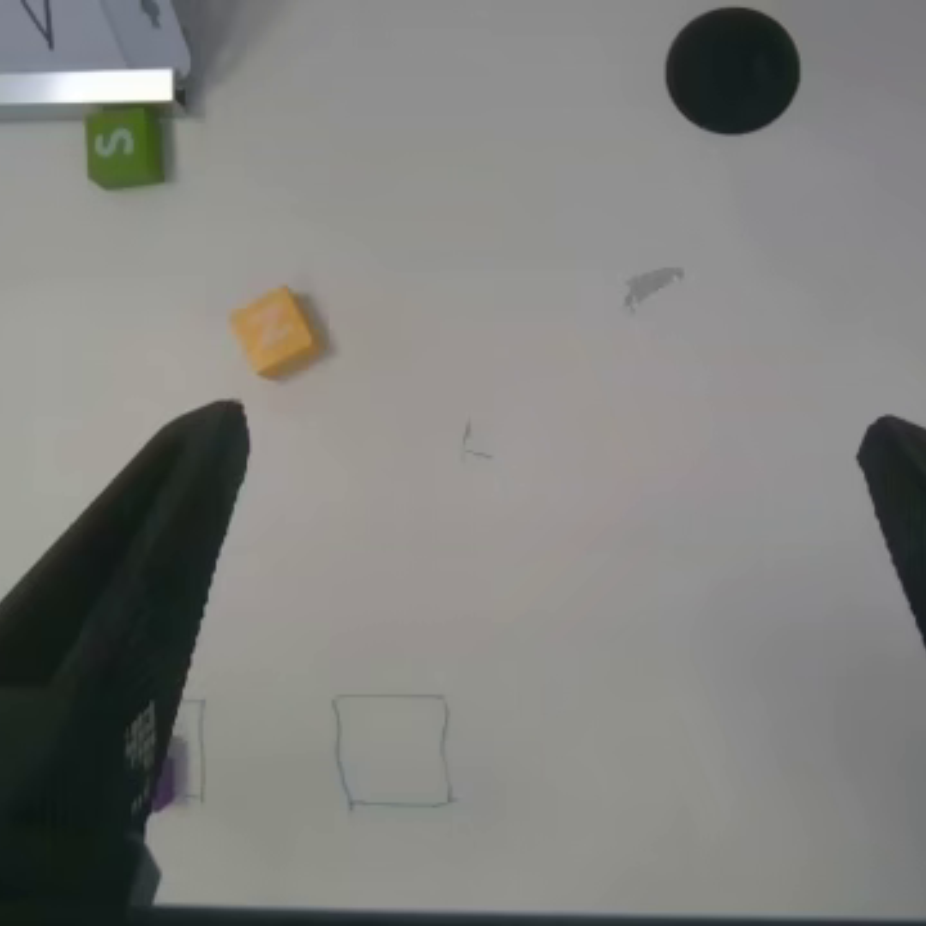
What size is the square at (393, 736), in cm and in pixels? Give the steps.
Actual size ≈ 4.8 cm
Edges: (393, 695), (393, 806)
Size in pixels = 806 − 695 = 111 px
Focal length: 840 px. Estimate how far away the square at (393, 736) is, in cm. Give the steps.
Depth = focal length × actual size / size in pixels = 840 × 4.8 / 111 = 36.3 cm
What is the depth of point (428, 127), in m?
0.379
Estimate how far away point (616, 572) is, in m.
0.362
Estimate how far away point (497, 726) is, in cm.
36.1
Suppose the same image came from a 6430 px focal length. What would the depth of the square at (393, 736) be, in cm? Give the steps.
Depth = focal length × actual size / size in pixels = 6430 × 4.8 / 111 = 278.1 cm
